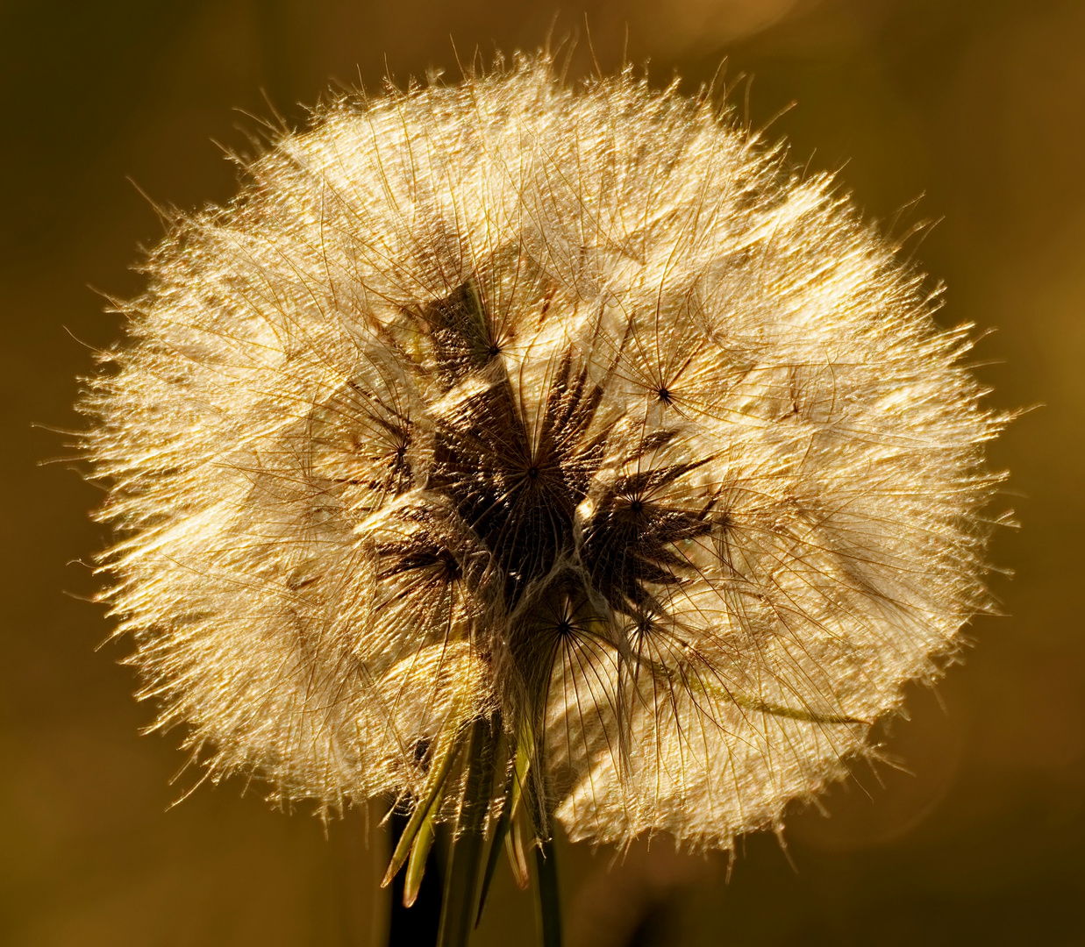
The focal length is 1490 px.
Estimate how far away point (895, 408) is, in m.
0.14
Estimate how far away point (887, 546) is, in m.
0.13
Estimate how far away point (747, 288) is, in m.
0.13
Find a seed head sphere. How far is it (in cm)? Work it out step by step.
Position in the image: (539, 461)
Edge pixels: (96, 422), (988, 494)
Size in the image = sqrt((988 - 96)^2 + (494 - 422)^2) = 895 px
Physical size: about 7.8 cm
Distance from the camera = focal length * physical size / size in the image = 1490 * 7.8 / 895 = 13.0 cm
